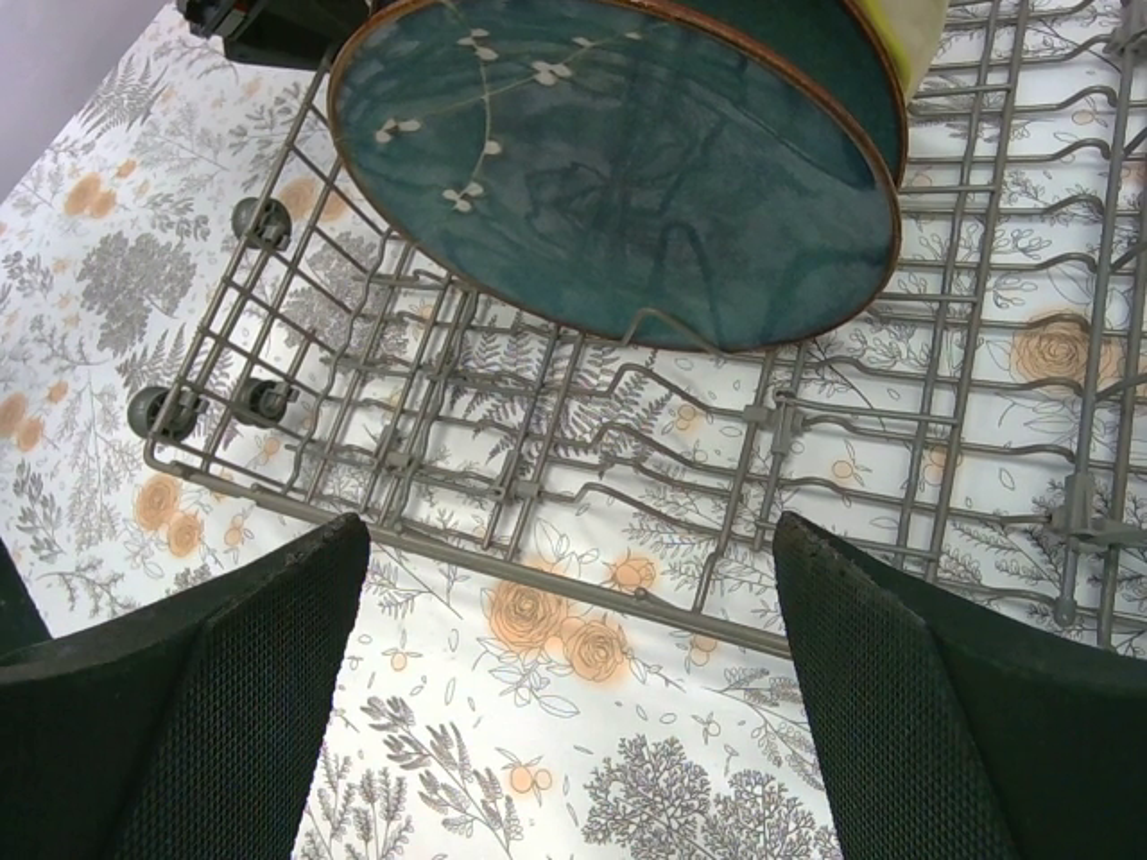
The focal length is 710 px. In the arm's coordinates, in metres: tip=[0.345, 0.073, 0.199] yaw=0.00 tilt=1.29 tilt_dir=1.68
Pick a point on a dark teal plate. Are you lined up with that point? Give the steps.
Dark teal plate: pixel (599, 160)
Spot straight below the gripper: (722, 632)
Error right in the image: about -0.005 m
Error up in the image: about 0.136 m
Image right, in the arm's axes = (cos(yaw), sin(yaw)) = (cos(0.00), sin(0.00)) = (1.000, 0.000)
Image up, in the arm's axes = (-sin(yaw), cos(yaw)) = (0.000, 1.000)
Move = error right * image right + error up * image up = -0.005 * (1.000, 0.000) + 0.136 * (0.000, 1.000) = (-0.005, 0.136) m
Goal = tip + move = (0.345, 0.073) + (-0.005, 0.136) = (0.340, 0.209) m
Distance to move = sqrt((-0.005)^2 + 0.136^2) = 0.136 m
Lined up (within 0.02 m)? 0.136 >= 0.02, so no
